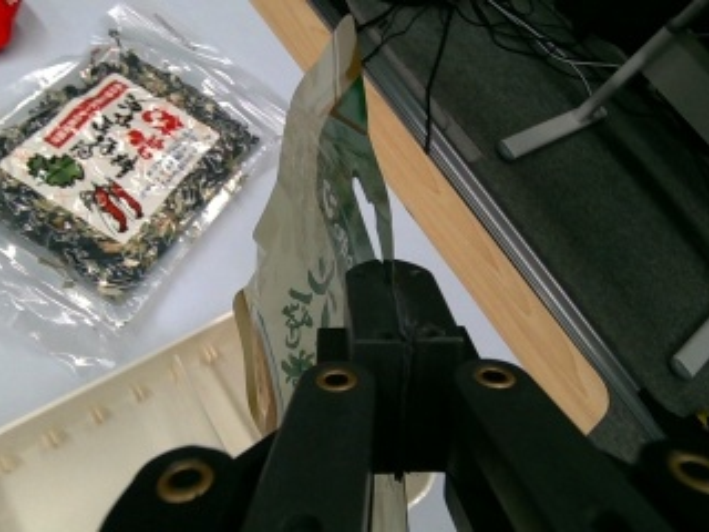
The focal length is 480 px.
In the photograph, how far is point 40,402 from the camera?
287 millimetres

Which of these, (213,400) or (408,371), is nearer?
(408,371)

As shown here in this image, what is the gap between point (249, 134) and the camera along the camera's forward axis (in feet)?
1.300

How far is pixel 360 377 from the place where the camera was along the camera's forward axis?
7.3 centimetres

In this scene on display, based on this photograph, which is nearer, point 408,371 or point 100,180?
point 408,371

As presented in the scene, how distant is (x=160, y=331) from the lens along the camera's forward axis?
32.4 cm

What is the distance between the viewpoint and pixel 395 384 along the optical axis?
8.0 cm

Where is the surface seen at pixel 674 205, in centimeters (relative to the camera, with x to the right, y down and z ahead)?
(106.8, -20.3, 162.4)

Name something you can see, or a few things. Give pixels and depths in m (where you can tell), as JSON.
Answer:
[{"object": "tray", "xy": [98, 455], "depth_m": 0.280}, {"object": "pouch", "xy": [311, 247]}]

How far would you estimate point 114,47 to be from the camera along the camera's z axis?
38.8cm

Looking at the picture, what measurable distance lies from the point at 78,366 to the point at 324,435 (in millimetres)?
297

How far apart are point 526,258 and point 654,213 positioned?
57.7 cm

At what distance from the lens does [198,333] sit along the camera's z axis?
0.282 m

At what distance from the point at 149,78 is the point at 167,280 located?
174 millimetres

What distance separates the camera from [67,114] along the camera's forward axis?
1.136ft

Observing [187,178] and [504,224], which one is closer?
[187,178]

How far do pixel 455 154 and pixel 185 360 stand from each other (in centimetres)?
123.4

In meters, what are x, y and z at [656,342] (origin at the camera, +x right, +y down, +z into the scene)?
(0.847, 0.215, 1.361)
